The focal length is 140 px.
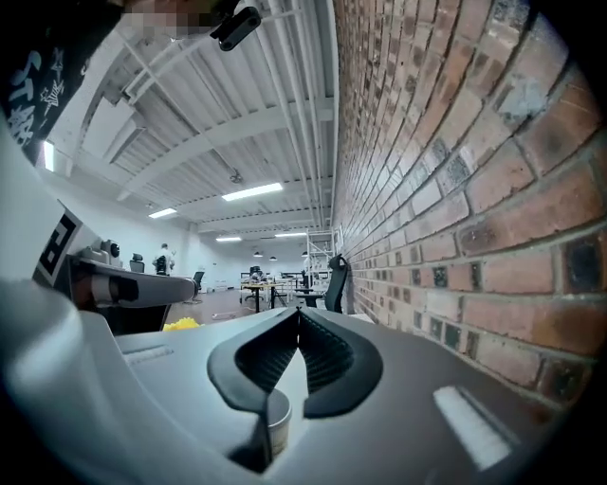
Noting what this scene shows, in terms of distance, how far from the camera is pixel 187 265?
13.682 ft

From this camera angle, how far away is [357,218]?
962 mm

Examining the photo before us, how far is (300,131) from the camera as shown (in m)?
1.749

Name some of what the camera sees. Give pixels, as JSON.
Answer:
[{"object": "cup", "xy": [276, 421]}]

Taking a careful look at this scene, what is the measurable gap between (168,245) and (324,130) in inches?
212.87

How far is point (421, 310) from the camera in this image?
270 millimetres

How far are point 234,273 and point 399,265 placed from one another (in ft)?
17.222

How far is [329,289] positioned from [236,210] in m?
3.810

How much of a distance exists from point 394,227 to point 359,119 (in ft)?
1.897

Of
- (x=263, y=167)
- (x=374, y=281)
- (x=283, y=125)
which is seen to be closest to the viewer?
(x=374, y=281)

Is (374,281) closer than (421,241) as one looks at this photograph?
No

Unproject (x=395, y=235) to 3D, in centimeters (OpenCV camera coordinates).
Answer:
(31.1, -0.5, 42.0)

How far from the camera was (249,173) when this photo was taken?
2610 millimetres

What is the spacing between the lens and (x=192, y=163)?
2.073m

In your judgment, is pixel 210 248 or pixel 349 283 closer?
pixel 349 283

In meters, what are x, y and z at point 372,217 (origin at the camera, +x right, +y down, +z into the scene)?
(0.343, -0.095, 0.646)

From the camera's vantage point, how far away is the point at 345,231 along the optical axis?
1.493 m

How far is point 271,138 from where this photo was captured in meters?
1.859
